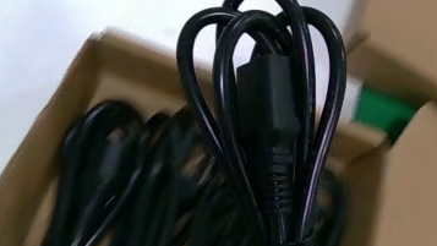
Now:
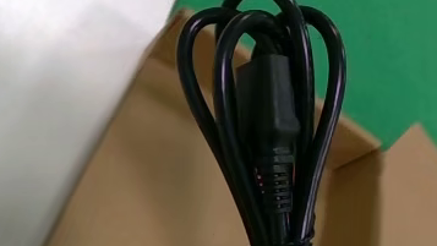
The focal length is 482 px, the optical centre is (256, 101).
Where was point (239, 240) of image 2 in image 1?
out of view
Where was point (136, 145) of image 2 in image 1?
out of view
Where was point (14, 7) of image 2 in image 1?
out of view
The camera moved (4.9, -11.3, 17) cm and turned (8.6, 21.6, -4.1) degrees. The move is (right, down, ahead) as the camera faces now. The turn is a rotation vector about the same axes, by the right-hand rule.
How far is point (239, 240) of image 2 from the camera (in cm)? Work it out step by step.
Match in image 1: out of view, so can't triangulate
Depth: about 31.0 cm
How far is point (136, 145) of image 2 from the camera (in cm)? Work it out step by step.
Match in image 1: out of view, so can't triangulate
Depth: about 29.4 cm
